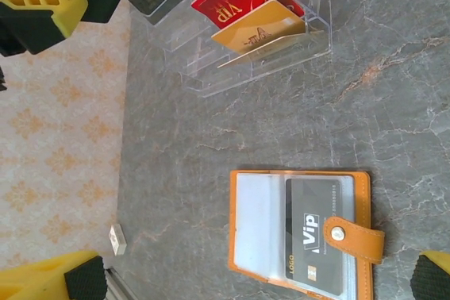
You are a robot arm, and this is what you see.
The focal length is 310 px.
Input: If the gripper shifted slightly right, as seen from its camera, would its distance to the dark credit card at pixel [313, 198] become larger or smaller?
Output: Smaller.
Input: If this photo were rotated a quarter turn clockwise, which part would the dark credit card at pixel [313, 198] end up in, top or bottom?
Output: Bottom.
